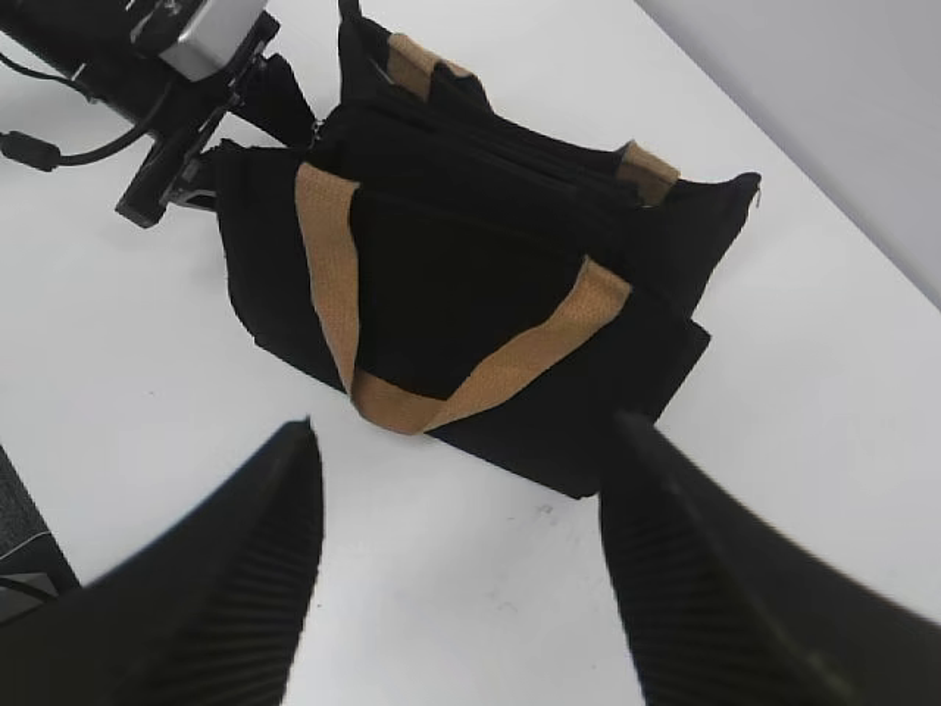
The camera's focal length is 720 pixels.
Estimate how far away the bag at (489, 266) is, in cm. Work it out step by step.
Actual size ≈ 22.6 cm
Opposite edges: (215, 147), (699, 357)
Size in pixels = √((699 − 215)² + (357 − 147)²) = 528 px
Distance from the camera = focal length × actual size ÷ size in pixels = 720 × 22.6 ÷ 528 = 30.8 cm
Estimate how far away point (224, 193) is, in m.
0.323
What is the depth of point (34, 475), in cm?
42.8
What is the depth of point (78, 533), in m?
0.418
